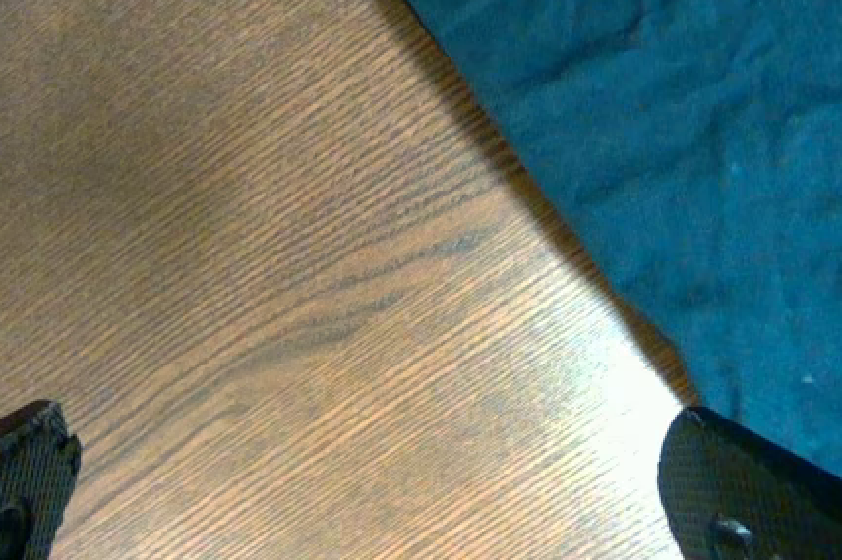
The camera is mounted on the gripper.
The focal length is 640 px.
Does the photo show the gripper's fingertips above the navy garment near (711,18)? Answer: No.
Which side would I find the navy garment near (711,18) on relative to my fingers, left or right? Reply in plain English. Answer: With the gripper as reference, the navy garment near (711,18) sits to the right.
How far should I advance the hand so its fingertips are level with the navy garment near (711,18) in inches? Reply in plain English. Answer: In the gripper's forward direction, the gap from the tips to the navy garment near (711,18) measures 4.7 inches.
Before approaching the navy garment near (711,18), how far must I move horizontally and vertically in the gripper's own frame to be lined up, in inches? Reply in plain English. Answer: The in-plane displacement from the gripper axis to the navy garment near (711,18) amounts to 3.9 inches right and 1.7 inches up.
